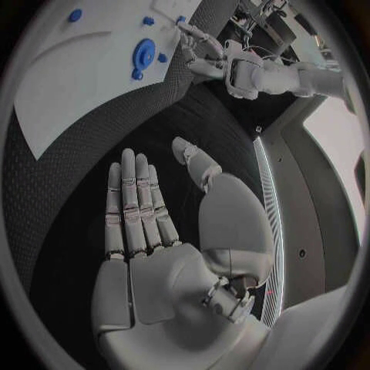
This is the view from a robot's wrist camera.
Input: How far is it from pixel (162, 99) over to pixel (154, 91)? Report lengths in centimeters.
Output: 10.4 centimeters
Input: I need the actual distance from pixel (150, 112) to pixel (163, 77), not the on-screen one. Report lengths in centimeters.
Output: 13.1 centimeters
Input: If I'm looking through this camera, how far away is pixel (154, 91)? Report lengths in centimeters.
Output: 30.0 centimeters
